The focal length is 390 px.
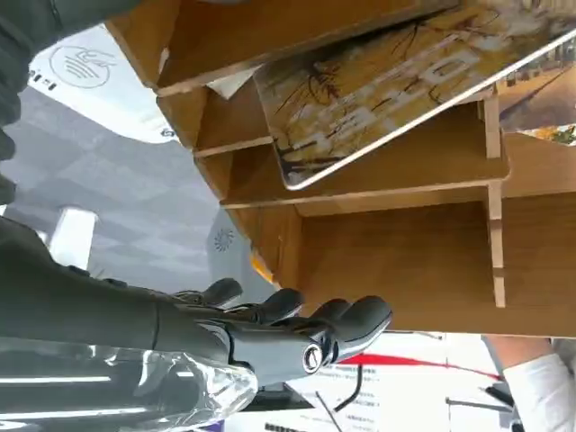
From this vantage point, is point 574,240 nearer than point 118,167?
Yes

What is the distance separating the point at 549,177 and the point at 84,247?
2.982 metres

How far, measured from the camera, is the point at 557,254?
6.32 inches

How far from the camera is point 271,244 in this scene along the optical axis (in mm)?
182

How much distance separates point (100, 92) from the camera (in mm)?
209

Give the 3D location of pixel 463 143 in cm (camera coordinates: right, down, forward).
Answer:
(5.2, -2.2, 11.8)

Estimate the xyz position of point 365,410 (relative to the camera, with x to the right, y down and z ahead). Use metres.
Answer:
(1.005, 2.533, 5.053)

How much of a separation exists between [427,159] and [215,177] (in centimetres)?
7.7

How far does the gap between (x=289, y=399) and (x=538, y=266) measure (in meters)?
1.246

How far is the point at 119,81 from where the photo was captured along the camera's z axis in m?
0.201

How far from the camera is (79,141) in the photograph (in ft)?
5.811

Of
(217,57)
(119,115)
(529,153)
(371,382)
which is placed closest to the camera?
(217,57)

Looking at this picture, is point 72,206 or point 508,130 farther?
point 72,206

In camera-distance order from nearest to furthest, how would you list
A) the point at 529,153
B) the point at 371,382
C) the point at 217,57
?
the point at 217,57 → the point at 529,153 → the point at 371,382

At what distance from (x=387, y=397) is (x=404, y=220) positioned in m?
5.489

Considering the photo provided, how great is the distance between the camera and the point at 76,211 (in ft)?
8.822

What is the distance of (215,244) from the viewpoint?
137.5 centimetres

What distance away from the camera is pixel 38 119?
159.6 cm

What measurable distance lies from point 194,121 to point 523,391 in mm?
795

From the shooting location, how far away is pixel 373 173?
128 mm

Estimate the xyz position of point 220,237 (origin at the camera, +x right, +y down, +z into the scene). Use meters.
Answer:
(-0.238, 0.075, 1.370)

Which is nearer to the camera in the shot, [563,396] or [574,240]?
[574,240]

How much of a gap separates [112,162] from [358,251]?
202.5 cm
